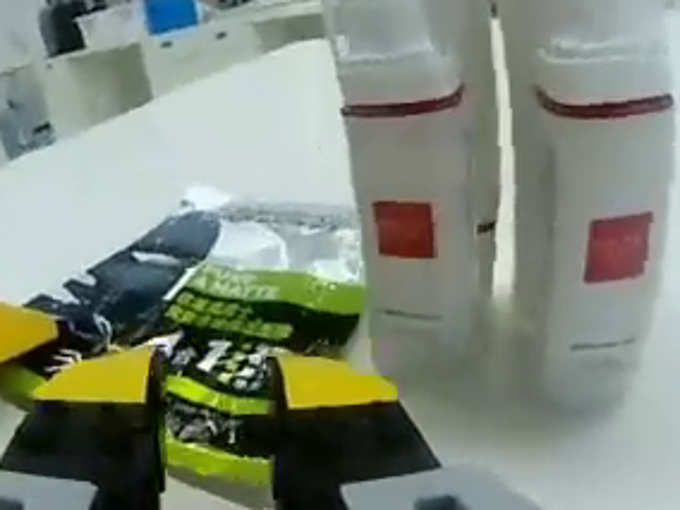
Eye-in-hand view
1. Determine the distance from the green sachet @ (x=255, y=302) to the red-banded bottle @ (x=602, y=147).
12.5 centimeters
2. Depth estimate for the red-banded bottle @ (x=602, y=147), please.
8.8 centimeters
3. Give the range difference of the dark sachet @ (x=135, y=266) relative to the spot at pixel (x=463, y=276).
7.7 centimeters
